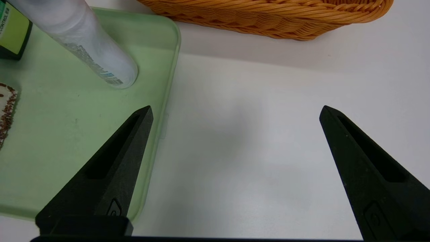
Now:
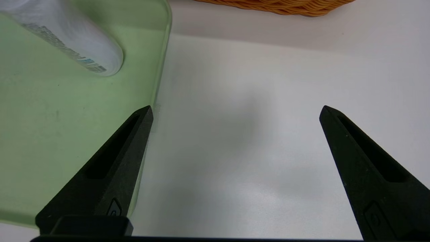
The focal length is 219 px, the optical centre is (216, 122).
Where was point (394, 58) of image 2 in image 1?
[373, 77]
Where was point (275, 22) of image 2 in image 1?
[270, 44]
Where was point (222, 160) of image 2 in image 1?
[222, 164]
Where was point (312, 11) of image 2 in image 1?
[301, 36]
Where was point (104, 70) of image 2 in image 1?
[121, 83]
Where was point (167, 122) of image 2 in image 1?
[174, 129]
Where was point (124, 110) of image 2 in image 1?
hidden
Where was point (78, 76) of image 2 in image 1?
[97, 88]
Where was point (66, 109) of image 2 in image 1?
[84, 116]
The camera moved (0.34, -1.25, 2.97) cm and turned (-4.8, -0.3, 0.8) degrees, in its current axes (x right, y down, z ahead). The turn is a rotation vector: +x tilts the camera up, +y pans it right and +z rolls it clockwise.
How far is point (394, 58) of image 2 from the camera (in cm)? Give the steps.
In image 1: (373, 77)
Lens distortion: small
Without the rotation = (373, 77) rotated by (4.8, 0.3, -0.8) degrees = (377, 55)
Shift in x = 377 - 394 = -17 px
Pixels from centre = 377 - 216 = 161 px
Depth = (focal length · move right - pixels from centre · move ahead) / shift = (219 · 0.34 - 161 · 2.97) / (-17) = (74.46 - 478.17) / (-17) = -403.71 / (-17) = 23.7 cm
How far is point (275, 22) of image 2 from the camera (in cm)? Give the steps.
In image 1: (270, 44)
Lens distortion: small
Without the rotation = (270, 44) rotated by (4.8, 0.3, -0.8) degrees = (272, 22)
Shift in x = 272 - 275 = -3 px, too small to triangulate
Depth by eye ≈ 25.0 cm
